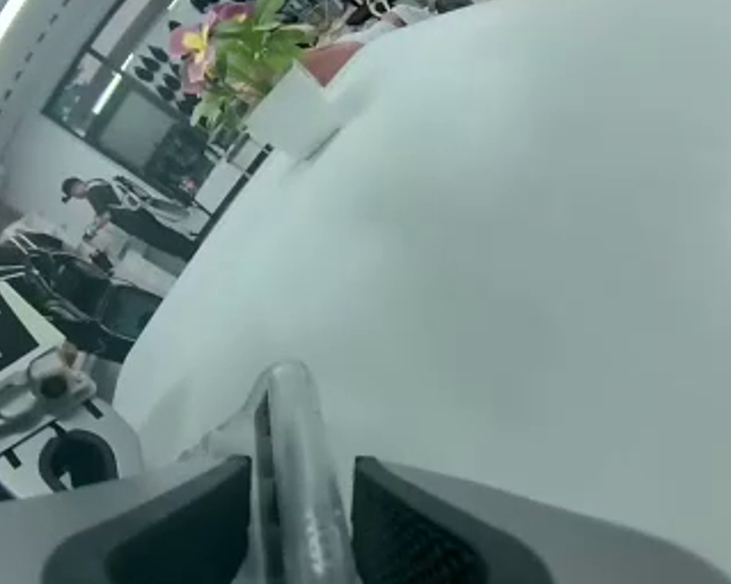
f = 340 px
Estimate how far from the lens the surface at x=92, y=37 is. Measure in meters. 2.682
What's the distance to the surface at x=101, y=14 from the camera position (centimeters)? 260.9
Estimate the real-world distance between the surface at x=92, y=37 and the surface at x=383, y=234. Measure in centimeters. 493.8
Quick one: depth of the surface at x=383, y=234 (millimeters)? 184
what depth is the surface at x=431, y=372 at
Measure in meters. 0.125
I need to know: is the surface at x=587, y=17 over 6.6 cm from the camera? Yep
